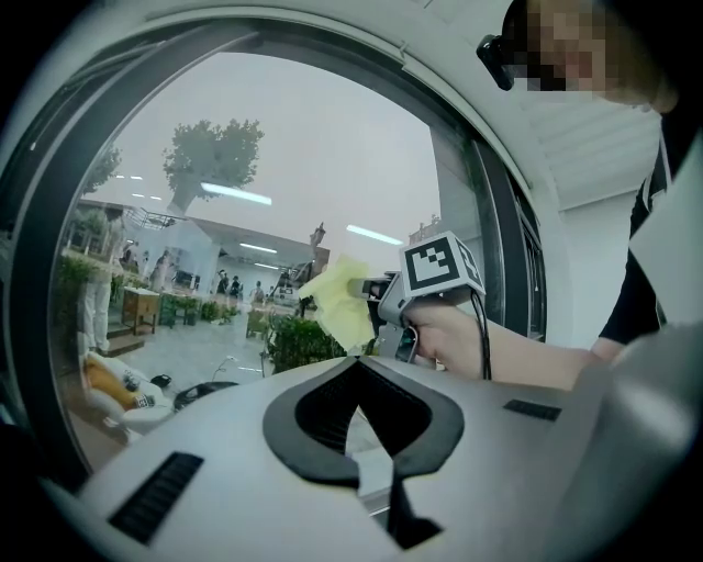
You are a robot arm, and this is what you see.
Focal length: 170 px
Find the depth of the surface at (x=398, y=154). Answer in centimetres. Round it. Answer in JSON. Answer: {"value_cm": 72}
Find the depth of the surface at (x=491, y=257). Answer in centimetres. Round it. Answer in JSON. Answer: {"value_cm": 74}
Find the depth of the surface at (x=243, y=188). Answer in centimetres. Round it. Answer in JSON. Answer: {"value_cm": 47}
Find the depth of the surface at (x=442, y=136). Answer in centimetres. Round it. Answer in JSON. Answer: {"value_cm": 90}
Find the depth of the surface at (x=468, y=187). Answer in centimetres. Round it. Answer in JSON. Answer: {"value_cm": 90}
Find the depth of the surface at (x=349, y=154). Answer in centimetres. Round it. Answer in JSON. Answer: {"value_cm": 62}
